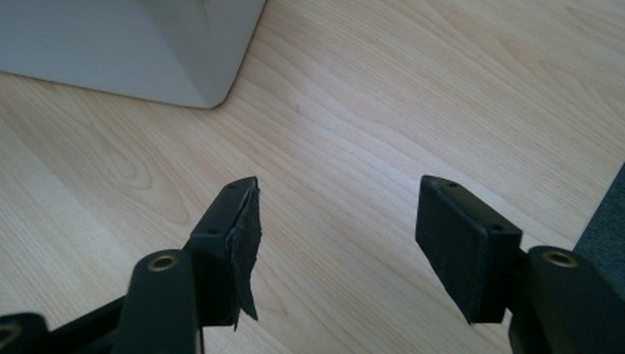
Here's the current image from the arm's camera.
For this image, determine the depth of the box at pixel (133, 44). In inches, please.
6.5 inches
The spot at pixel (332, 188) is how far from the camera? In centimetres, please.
19.7 centimetres
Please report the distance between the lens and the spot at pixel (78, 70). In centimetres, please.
20.2 centimetres
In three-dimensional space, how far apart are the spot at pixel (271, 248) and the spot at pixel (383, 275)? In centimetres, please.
6.5 centimetres
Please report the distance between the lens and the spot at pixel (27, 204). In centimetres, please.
20.0 centimetres
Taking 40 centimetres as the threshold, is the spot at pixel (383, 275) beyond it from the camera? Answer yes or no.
no
